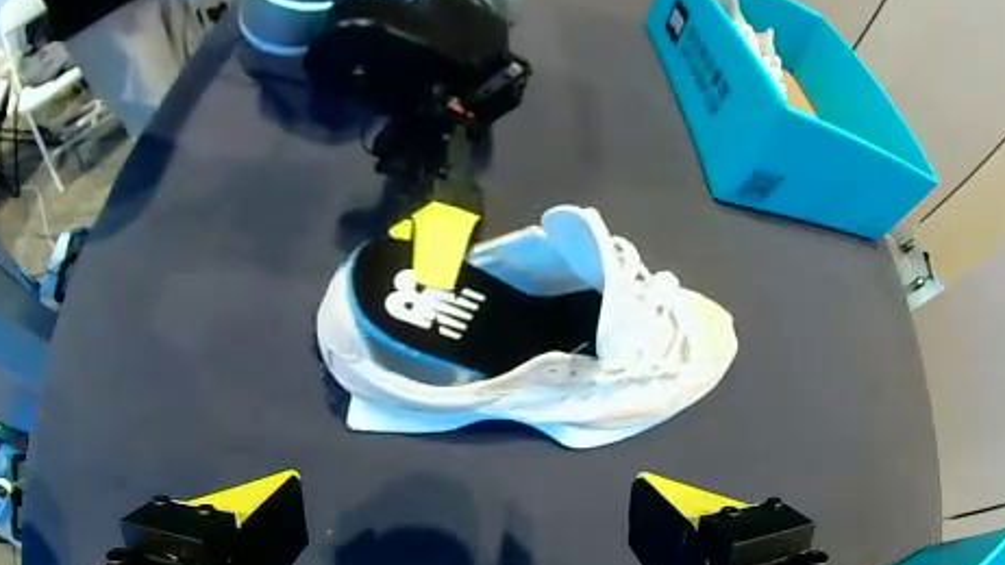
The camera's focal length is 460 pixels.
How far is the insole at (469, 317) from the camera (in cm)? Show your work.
Physical size ≈ 5.1 cm
Endpoints: (458, 364), (482, 271)
Apparent size = sqrt((482 - 458)^2 + (364 - 271)^2) = 96 px
Depth = focal length * physical size / apparent size = 460 * 5.1 / 96 = 24.4 cm
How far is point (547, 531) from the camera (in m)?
0.282
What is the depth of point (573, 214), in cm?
19.4
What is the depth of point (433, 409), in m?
0.242
